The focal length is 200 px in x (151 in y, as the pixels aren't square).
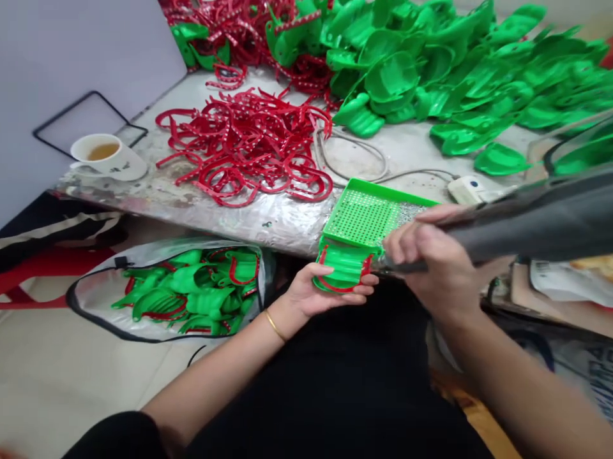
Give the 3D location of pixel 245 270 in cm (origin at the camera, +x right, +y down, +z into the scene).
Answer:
(-14.3, 12.6, 45.7)

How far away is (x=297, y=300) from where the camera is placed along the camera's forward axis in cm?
29.4

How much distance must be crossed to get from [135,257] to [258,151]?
0.41 meters

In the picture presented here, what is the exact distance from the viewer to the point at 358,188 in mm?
373

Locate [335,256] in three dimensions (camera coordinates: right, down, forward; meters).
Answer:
(0.046, 0.059, 0.334)

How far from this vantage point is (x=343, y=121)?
0.43 metres

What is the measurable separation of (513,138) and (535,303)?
0.49 meters

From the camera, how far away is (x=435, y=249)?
142 millimetres

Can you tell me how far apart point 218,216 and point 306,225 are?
159 mm

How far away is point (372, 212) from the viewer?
379 millimetres

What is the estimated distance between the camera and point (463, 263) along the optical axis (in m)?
0.14

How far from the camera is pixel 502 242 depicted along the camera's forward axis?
0.13 metres

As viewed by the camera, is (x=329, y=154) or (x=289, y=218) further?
(x=329, y=154)

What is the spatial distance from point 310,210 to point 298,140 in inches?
6.89

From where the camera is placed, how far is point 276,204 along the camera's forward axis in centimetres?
36.6

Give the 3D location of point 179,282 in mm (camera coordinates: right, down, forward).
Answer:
(-289, 159, 431)

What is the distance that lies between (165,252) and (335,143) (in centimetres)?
50.1

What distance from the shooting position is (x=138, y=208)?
332mm

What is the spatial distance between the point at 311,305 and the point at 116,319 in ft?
1.36
